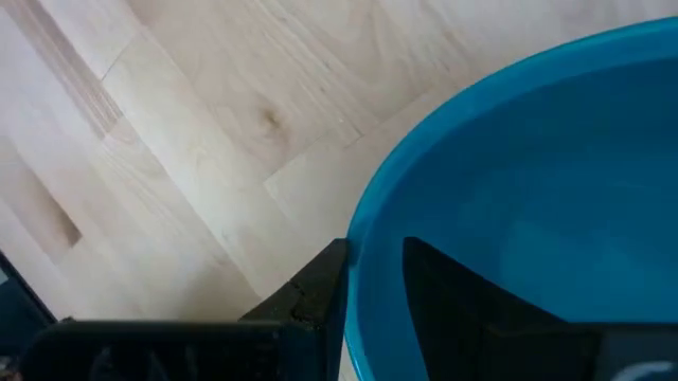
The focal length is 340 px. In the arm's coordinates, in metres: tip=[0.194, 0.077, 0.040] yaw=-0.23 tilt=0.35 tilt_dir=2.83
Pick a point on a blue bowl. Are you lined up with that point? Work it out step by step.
Blue bowl: at (530, 191)
Where the gripper would land: (373, 250)
Gap right in the image ≈ 0.049 m
Gap up in the image ≈ 0.014 m
Image right, in the arm's axes = (cos(yaw), sin(yaw)) = (cos(-0.23), sin(-0.23)) = (0.974, -0.228)
Image up, in the arm's axes = (-sin(yaw), cos(yaw)) = (0.228, 0.974)
Move = gap right * image right + gap up * image up = 0.049 * (0.974, -0.228) + 0.014 * (0.228, 0.974) = (0.051, 0.002) m
Goal = tip + move = (0.194, 0.077) + (0.051, 0.002) = (0.245, 0.079) m
Distance to move = sqrt(0.051^2 + 0.002^2) = 0.051 m
Lined up (within 0.02 m)? 0.051 >= 0.02, so no
